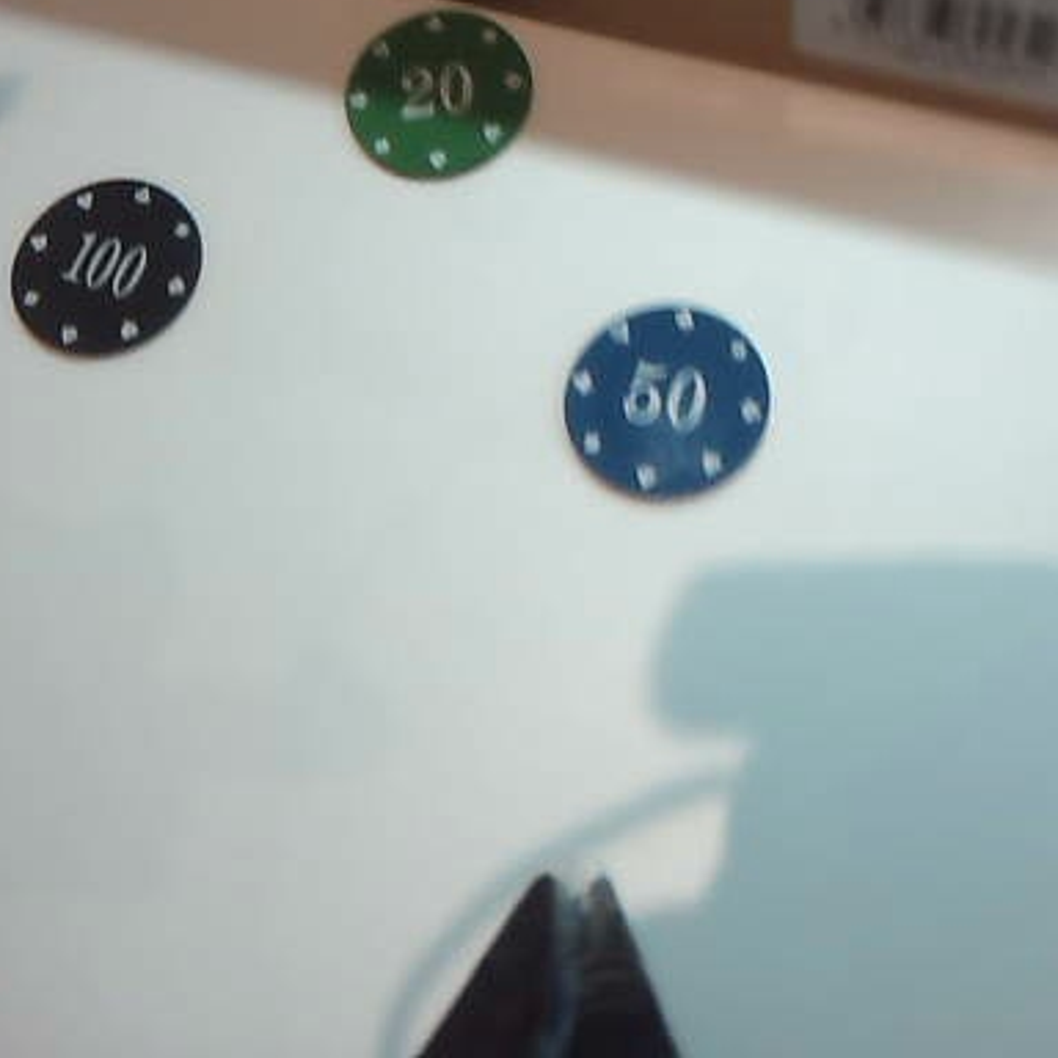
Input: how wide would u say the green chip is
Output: approximately 3.8 cm
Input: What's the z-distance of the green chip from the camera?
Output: approximately 25.8 cm
